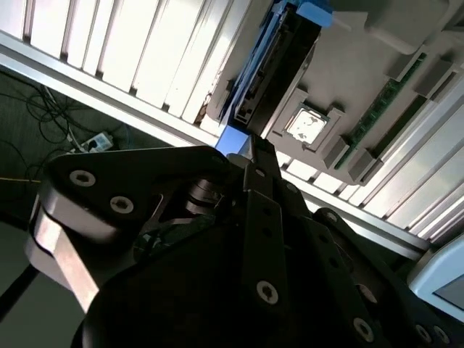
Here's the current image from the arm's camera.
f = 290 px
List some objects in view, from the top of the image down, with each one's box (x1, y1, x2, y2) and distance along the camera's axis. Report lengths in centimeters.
green RAM module: [335, 53, 426, 170]; 28.1 cm
green RAM module: [371, 96, 428, 157]; 29.1 cm
white power strip: [69, 132, 114, 154]; 128.2 cm
white monitor: [407, 234, 464, 323]; 38.8 cm

